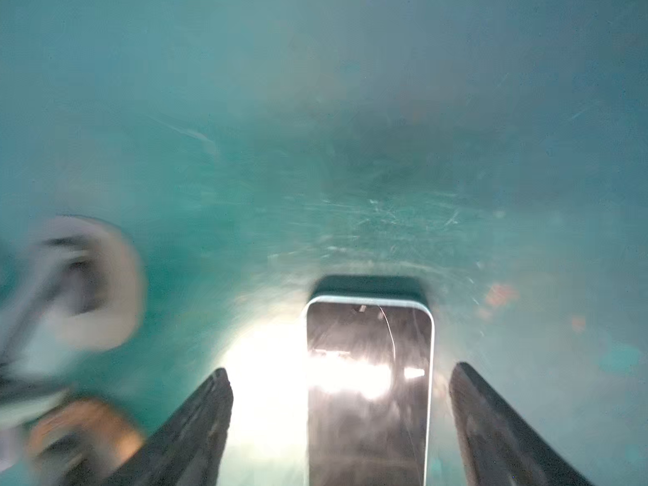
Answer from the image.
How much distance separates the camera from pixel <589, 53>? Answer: Approximately 11.8 centimeters
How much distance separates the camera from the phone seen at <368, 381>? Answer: Approximately 16.3 centimeters
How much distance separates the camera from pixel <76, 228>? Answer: Approximately 18.1 centimeters
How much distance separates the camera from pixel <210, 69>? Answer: Approximately 14.9 centimeters
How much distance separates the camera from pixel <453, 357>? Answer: Approximately 15.8 centimeters
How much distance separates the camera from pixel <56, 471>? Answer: Approximately 19.0 centimeters
